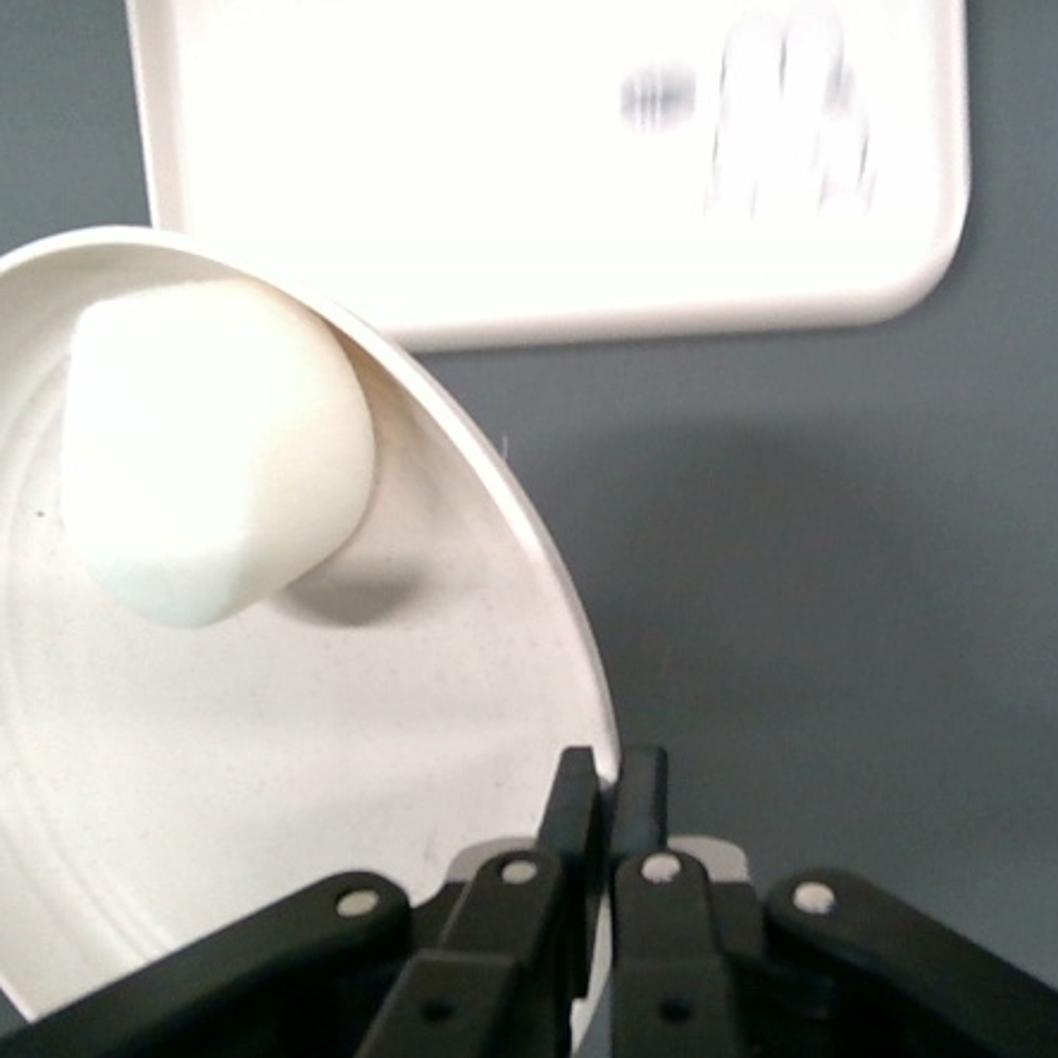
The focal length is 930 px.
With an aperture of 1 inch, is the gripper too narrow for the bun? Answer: yes
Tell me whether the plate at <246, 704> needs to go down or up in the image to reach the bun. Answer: up
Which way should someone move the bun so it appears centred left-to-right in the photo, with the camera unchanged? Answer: right
